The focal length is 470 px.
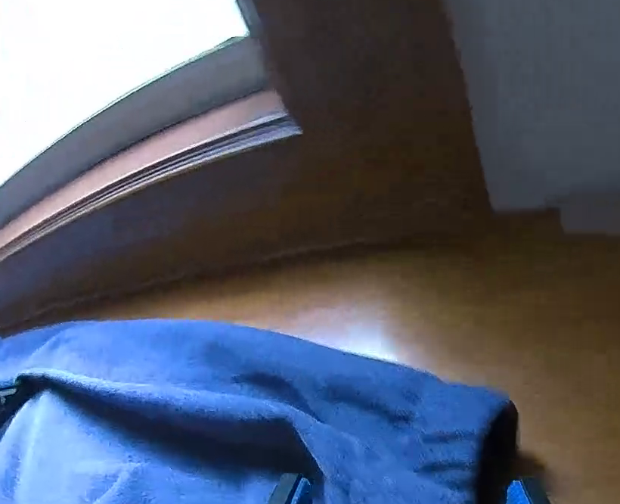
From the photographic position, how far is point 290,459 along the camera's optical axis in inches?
7.41

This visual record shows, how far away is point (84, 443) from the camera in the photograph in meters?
0.242

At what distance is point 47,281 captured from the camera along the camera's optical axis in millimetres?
426

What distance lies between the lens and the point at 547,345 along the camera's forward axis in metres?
0.194

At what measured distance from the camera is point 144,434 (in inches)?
8.98

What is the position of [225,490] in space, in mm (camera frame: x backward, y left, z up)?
(-195, 43, -108)

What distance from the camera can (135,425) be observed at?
231mm

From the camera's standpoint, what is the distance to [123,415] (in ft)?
0.773

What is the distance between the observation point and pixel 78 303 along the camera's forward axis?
43.1cm

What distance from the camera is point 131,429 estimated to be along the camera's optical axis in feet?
0.762
